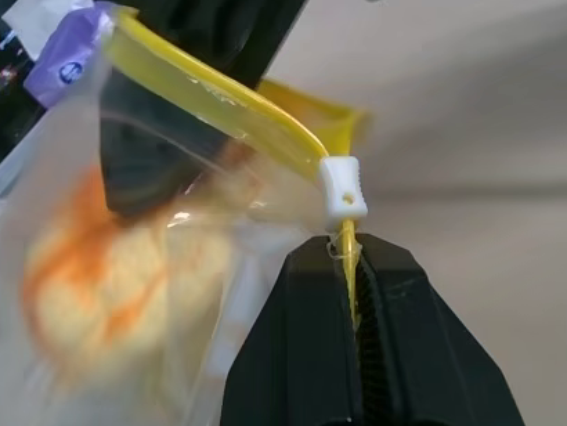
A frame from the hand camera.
Question: Pixel (x=288, y=374) or pixel (x=259, y=130): which one is nearer the camera?
a) pixel (x=288, y=374)
b) pixel (x=259, y=130)
Answer: a

Question: Tell me the distance from the viewpoint to the yellow zip strip @ (x=212, y=96).
a) 171 mm
b) 114 mm
Answer: b

Question: What's the camera depth reading for pixel (x=62, y=93)?
a) 768 mm
b) 1631 mm
c) 527 mm
d) 1119 mm
Answer: c

